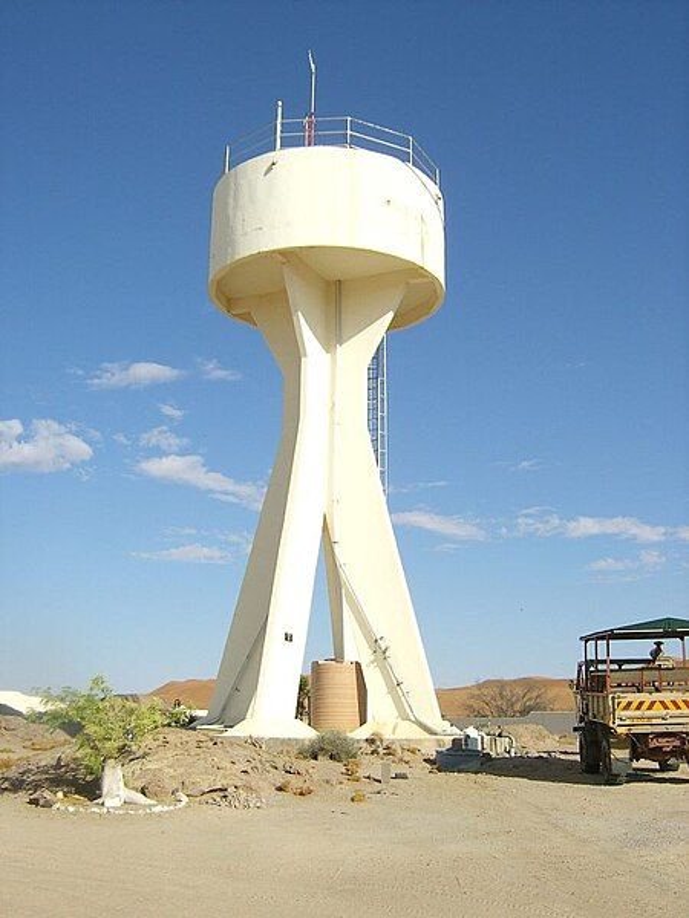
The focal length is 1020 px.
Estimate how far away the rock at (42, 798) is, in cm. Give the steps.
Edge pixels: (27, 801), (58, 801)
Physical span ≈ 42.3 cm
Span in pixels = 58 - 27 = 31 px
Distance = focal length · physical span / span in pixels = 1020 · 42.3 / 31 = 1391.8 cm
